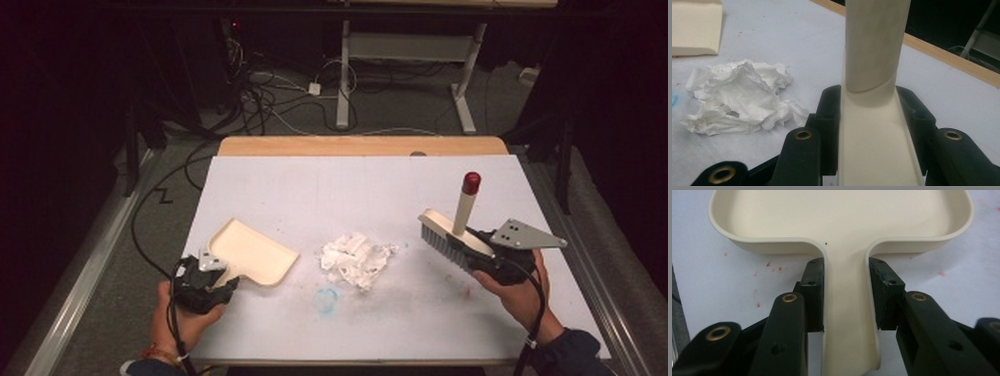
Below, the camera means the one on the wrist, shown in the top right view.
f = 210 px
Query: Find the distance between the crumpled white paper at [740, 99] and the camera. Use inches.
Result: Somewhere near 8.6 in.
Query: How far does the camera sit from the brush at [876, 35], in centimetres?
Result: 7.5 cm or so.
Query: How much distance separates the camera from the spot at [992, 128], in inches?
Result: Depth: 10.2 in.
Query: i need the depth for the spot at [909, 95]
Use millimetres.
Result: Roughly 94 mm.
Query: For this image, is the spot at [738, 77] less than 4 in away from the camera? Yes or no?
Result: no
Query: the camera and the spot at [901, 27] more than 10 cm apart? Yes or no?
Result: no
